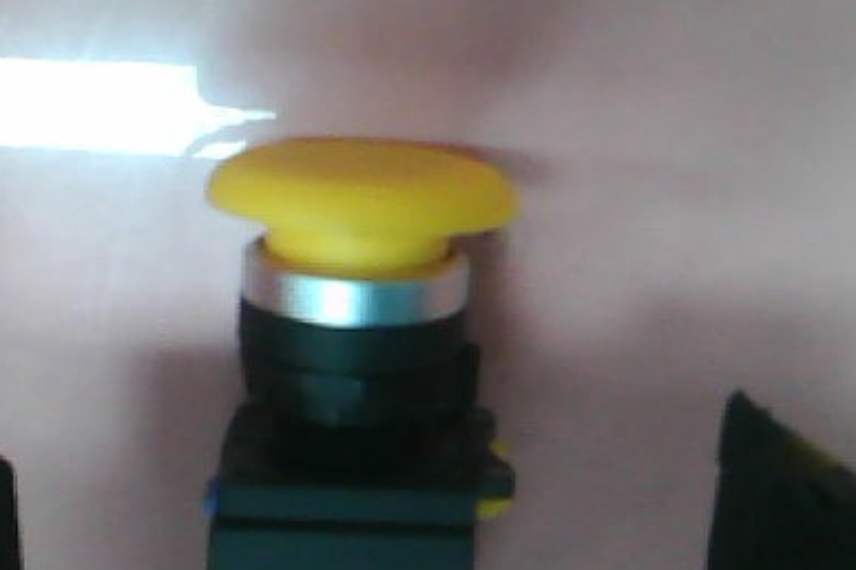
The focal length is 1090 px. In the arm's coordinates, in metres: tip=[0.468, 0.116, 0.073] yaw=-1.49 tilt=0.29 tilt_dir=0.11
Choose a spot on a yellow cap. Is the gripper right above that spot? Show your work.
Yellow cap: at (350, 208)
Going straight down, the gripper lands at: (363, 471)
Gap right in the image ≈ 0.000 m
Gap up in the image ≈ 0.032 m
Image right, in the arm's axes = (cos(yaw), sin(yaw)) = (cos(-1.49), sin(-1.49)) = (0.081, -0.997)
Image up, in the arm's axes = (-sin(yaw), cos(yaw)) = (0.997, 0.081)
Move = gap right × image right + gap up × image up = 0.000 × (0.081, -0.997) + 0.032 × (0.997, 0.081) = (0.032, 0.003) m
Target = tip + move = (0.468, 0.116) + (0.032, 0.003) = (0.500, 0.119) m
Length of the move = √(0.032² + 0.003²) = 0.032 m
Lined up (within 0.02 m)? 0.032 ≥ 0.02, so no
